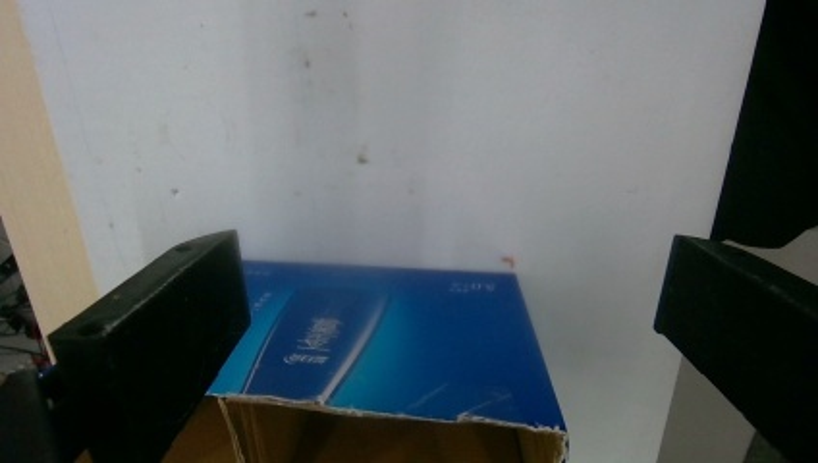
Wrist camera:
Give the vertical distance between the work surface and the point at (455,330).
approx. 89 millimetres
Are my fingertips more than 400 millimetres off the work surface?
no
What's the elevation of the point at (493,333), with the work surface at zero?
approx. 90 millimetres
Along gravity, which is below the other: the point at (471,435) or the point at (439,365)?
the point at (471,435)
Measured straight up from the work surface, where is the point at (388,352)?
approx. 116 millimetres
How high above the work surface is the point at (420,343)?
approx. 105 millimetres
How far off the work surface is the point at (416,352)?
approx. 114 millimetres
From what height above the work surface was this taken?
approx. 304 millimetres
